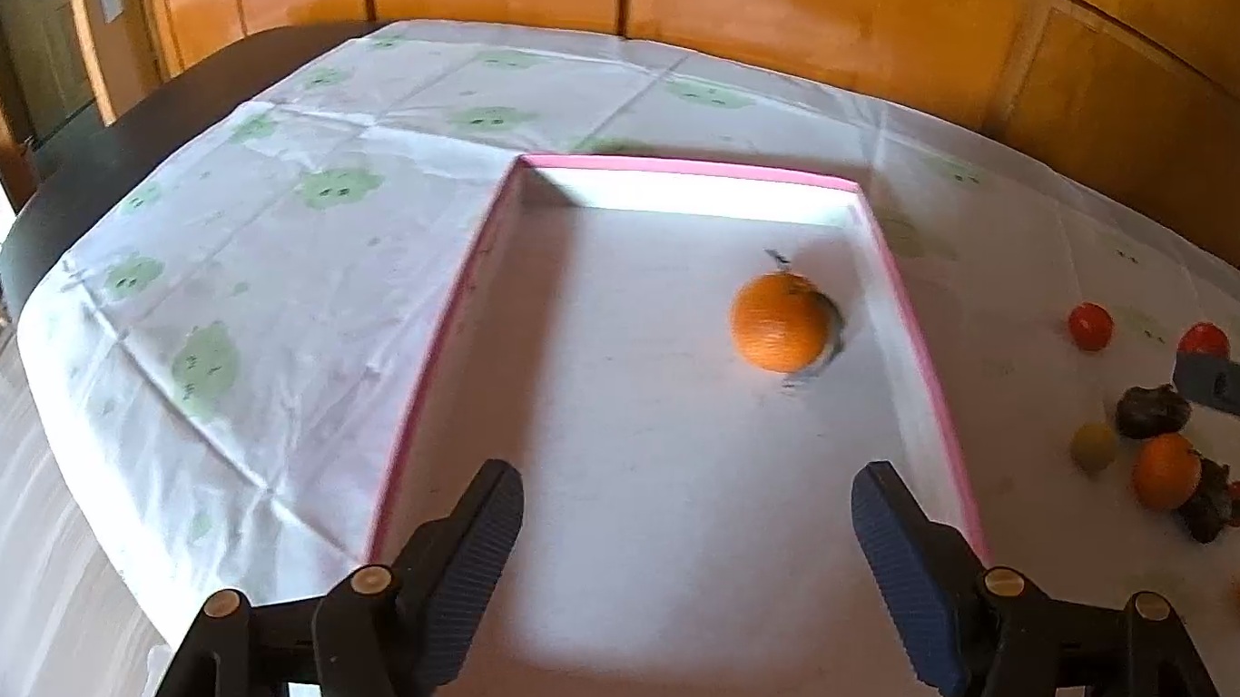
<question>Please work out how wide the orange near (778, 312) is. I need it in centimetres. Digits only.</question>
<answer>3.8</answer>
<question>Estimate the camera's range to the orange near (778, 312). I need it in centimetres. Digits only.</question>
<answer>20.9</answer>
<question>How far is it from the red tomato near (1090, 325) over to the orange near (778, 312)? I need it in centimetres. Digits only.</question>
<answer>20.6</answer>
<question>Estimate depth: the red tomato near (1090, 325). I need it in centimetres. Digits only.</question>
<answer>26.2</answer>
